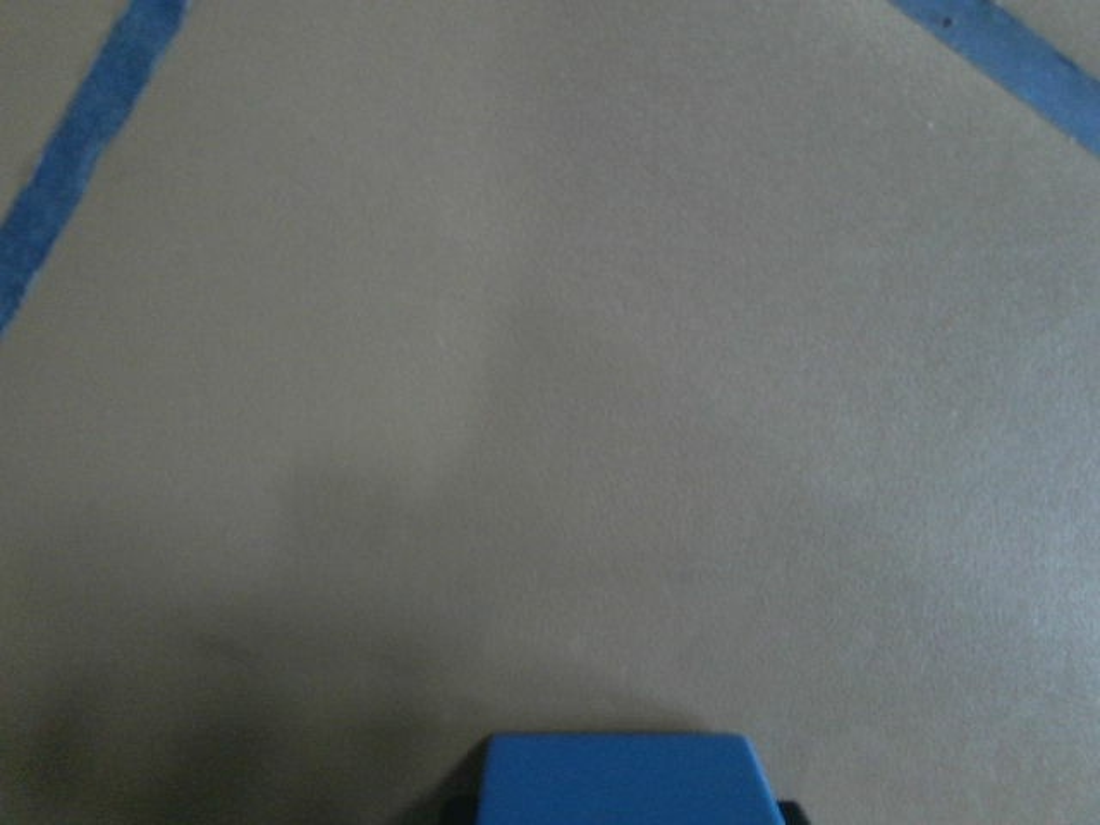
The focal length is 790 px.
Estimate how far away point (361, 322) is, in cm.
14.5
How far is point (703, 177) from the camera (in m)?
0.14
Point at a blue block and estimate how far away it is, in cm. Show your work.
Location: (543, 777)
Edge pixels: (483, 779), (765, 779)
Size in pixels = 765 − 483 = 282 px
Actual size ≈ 4.9 cm
Depth = focal length × actual size ÷ size in pixels = 790 × 4.9 ÷ 282 = 13.7 cm
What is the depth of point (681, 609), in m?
0.15
